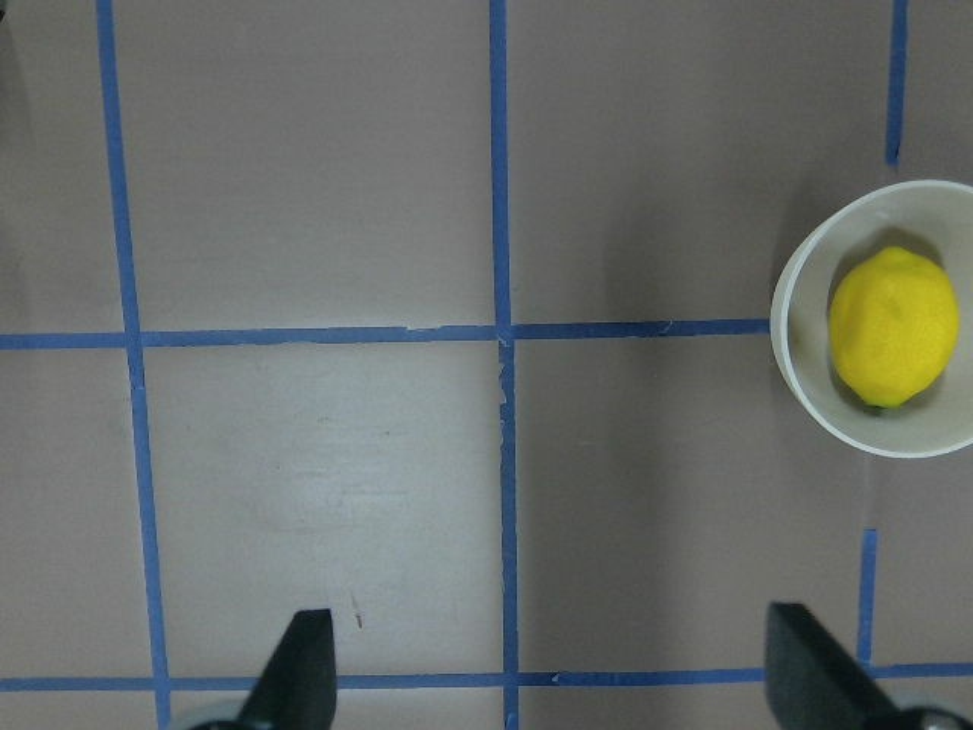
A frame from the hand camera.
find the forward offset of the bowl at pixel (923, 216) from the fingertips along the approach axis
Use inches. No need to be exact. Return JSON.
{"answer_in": 11}

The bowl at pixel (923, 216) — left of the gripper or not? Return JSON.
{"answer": false}

